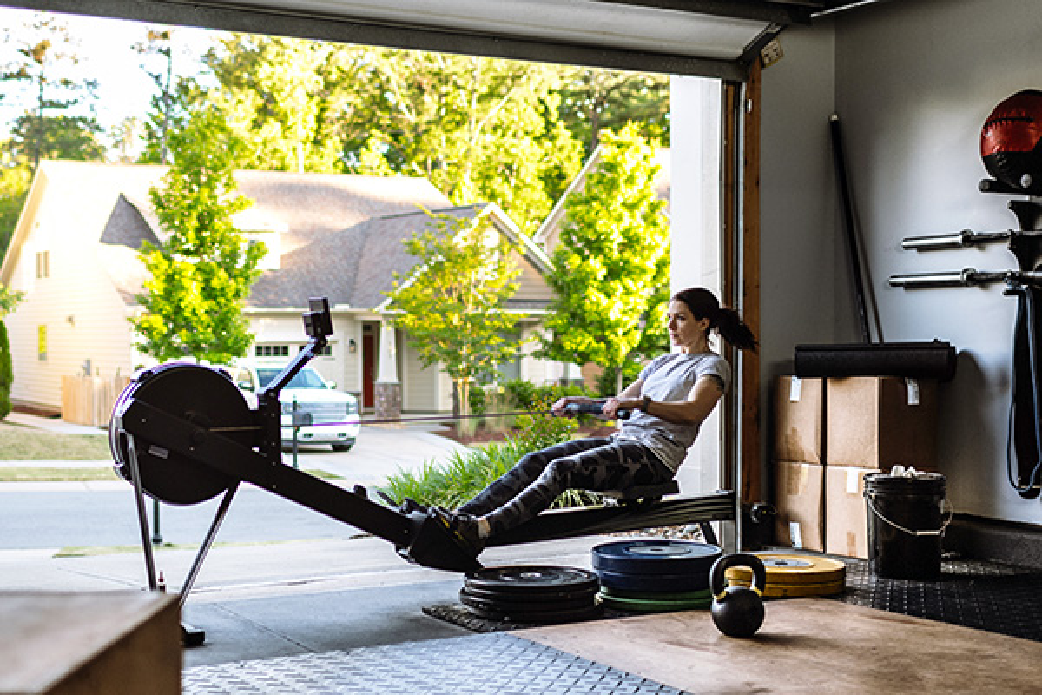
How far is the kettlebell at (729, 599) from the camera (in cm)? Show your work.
Opposite edges: (737, 552), (737, 638)
Actual size ~ 29.8 cm
Apparent size = 638 - 552 = 86 px
Focal length ~ 1280 px
Distance = focal length * actual size / apparent size = 1280 * 29.8 / 86 = 443.5 cm
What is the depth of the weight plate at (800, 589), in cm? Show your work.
Opposite edges: (765, 590), (845, 589)
Actual size ~ 33.2 cm
Apparent size = sqrt((845 - 765)**2 + (590 - 589)**2) = 80 px
Distance = focal length * actual size / apparent size = 1280 * 33.2 / 80 = 531.2 cm
